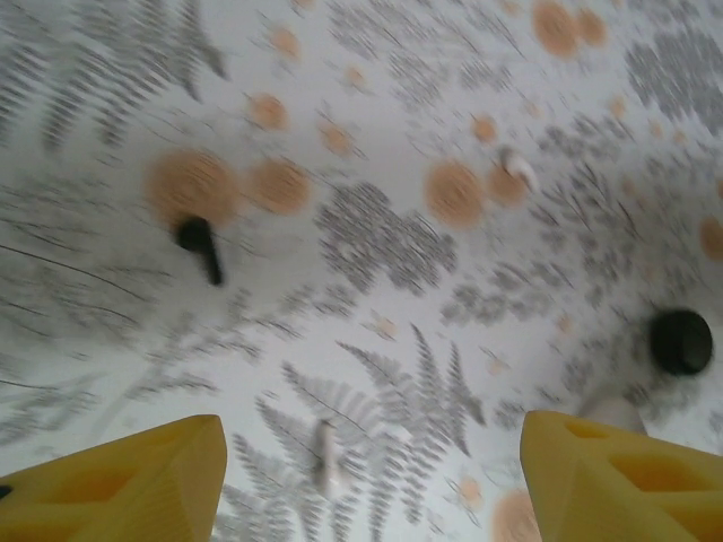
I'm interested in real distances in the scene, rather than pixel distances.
pixel x=45, y=481–pixel x=386, y=78 distance:
24.9 cm
pixel x=216, y=122 distance to camera:
21.3 cm
depth to pixel x=652, y=246:
33.2 cm
farther from lens, pixel x=46, y=379 or pixel x=45, y=481:
Pixel x=46, y=379
distance pixel x=216, y=122 to pixel x=267, y=349:
11.3 cm
larger camera distance pixel x=267, y=349 or pixel x=386, y=78:
Pixel x=386, y=78
pixel x=652, y=246 ↔ pixel x=572, y=149 distance:
10.0 cm
pixel x=572, y=149 depth:
31.3 cm
